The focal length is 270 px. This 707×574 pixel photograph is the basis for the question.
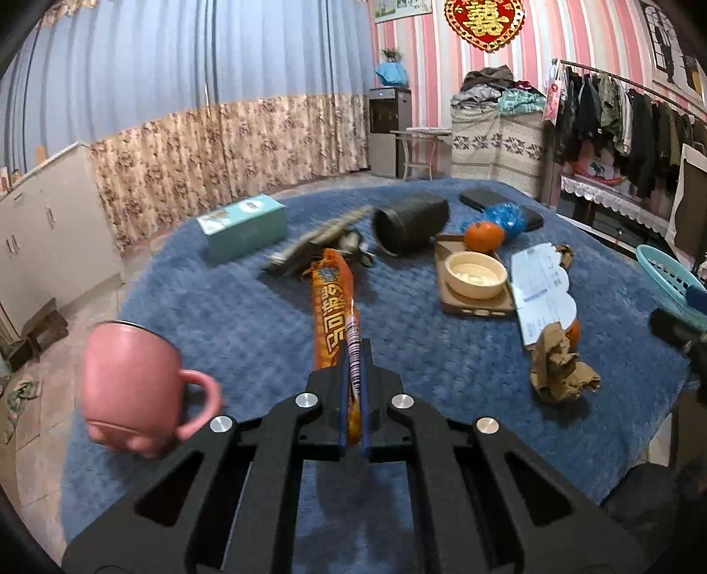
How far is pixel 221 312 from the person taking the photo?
23.8 cm

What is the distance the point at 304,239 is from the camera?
0.851ft

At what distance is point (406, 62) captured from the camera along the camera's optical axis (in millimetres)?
2260

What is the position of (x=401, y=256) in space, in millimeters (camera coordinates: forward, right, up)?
(308, 55, 29)

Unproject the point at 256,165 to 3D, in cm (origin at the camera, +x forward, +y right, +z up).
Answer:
(226.8, -90.1, 107.4)

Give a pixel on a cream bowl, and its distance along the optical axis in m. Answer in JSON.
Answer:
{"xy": [475, 274], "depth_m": 0.252}

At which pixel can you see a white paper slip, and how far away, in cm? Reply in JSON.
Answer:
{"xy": [541, 283], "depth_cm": 20.0}

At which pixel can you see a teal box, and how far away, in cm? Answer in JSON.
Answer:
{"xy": [243, 225], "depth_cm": 31.7}

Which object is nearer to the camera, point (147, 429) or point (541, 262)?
point (147, 429)

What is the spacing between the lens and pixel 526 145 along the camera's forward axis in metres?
1.564

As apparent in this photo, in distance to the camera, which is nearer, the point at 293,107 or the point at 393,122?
the point at 293,107

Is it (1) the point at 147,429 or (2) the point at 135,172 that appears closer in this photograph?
(1) the point at 147,429

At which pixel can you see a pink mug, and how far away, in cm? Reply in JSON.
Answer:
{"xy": [133, 389], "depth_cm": 10.3}

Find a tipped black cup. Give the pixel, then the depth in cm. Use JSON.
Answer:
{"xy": [409, 223], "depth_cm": 28.2}

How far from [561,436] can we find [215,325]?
0.945ft

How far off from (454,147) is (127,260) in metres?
2.784

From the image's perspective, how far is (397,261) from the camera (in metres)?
0.301

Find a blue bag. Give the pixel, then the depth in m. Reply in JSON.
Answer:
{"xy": [506, 219], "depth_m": 0.309}

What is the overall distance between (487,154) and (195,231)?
2158 millimetres

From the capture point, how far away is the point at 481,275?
0.249m

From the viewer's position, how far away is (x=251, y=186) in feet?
7.636

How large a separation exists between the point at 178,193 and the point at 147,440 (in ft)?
7.584

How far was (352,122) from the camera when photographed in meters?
2.682
